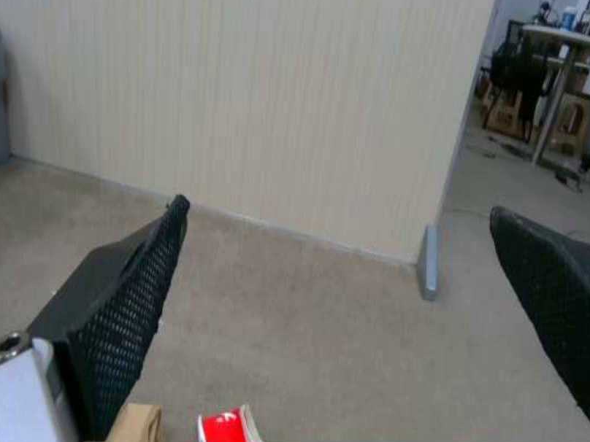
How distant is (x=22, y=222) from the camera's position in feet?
2.82

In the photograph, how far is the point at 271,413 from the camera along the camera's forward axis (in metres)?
0.60

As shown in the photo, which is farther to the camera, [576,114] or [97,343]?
[576,114]

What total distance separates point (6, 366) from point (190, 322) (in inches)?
27.04

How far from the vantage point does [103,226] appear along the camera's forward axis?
0.91m

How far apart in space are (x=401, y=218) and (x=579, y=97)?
3442mm

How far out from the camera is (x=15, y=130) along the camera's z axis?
1.06 metres

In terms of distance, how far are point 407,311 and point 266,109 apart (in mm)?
546

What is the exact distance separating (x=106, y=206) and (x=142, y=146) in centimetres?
16.0

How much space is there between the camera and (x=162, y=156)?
1.05m

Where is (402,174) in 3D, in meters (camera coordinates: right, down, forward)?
(0.304, -0.098, 0.999)

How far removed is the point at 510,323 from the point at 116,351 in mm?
1079

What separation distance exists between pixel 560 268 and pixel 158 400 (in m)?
0.60

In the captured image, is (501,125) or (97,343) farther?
(501,125)

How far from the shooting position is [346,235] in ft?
3.50

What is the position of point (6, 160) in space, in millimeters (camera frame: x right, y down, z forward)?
(-815, -128, 1056)

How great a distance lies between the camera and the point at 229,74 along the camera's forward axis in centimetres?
96.3

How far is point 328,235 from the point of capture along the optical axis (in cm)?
107.3

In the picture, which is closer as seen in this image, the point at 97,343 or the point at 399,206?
the point at 97,343

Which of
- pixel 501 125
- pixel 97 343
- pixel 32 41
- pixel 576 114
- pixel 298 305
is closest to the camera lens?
pixel 97 343

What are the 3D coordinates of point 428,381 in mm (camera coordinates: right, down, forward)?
(274, 247, 720)

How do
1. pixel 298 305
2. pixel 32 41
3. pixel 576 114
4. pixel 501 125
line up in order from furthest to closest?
pixel 501 125, pixel 576 114, pixel 32 41, pixel 298 305

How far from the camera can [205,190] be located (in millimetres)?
1067
